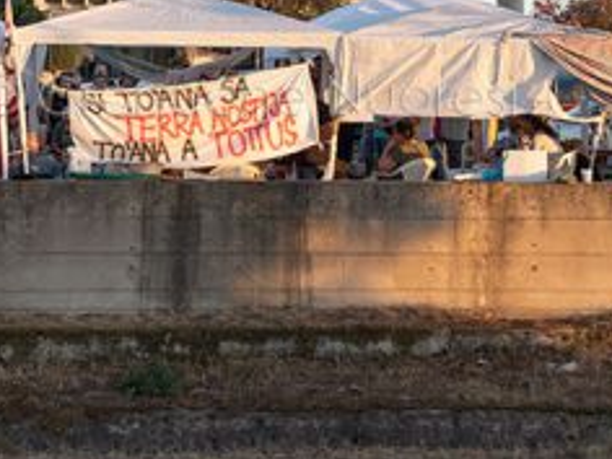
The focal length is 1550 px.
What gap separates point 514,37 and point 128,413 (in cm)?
715

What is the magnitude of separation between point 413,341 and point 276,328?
1.12m

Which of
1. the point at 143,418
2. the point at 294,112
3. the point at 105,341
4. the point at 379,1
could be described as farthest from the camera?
the point at 379,1

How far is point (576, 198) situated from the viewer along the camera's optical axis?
1361 centimetres

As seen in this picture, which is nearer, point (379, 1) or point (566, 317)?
point (566, 317)

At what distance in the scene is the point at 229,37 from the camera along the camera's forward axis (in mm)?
16058

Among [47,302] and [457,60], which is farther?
[457,60]

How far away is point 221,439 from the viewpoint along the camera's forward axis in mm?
10389

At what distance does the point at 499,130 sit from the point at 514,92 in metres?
4.34

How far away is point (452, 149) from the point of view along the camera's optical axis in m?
19.3

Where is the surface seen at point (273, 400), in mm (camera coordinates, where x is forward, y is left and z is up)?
(11164, 233, -1209)

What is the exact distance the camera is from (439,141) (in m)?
19.1

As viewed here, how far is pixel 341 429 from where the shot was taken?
10.6 metres

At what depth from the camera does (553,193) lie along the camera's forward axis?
1357 cm

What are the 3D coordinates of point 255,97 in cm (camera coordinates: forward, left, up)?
(1478, 48, 126)

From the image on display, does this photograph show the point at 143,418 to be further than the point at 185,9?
No

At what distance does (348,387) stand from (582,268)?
296cm

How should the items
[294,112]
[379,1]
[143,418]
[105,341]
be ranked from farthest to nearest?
[379,1] → [294,112] → [105,341] → [143,418]

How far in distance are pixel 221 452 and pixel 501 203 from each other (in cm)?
471

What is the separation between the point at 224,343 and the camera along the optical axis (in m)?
12.6

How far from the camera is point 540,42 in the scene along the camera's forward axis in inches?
627

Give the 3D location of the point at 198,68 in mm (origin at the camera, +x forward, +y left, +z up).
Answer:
(19687, 1373, 2050)

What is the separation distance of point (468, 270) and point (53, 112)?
818 cm
